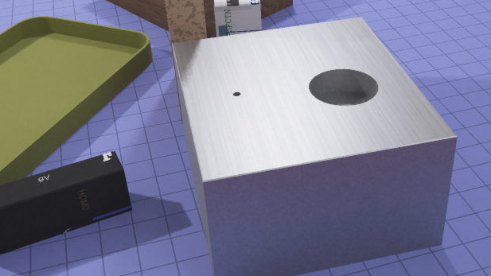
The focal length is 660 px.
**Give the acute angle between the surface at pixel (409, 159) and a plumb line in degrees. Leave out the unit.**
0

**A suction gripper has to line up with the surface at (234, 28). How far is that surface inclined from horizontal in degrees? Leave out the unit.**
90

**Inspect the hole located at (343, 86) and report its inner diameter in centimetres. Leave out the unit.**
3.7

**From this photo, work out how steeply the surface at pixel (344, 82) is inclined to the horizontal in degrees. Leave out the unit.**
90

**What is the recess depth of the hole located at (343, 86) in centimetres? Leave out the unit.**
1.4

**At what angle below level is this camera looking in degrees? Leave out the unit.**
36

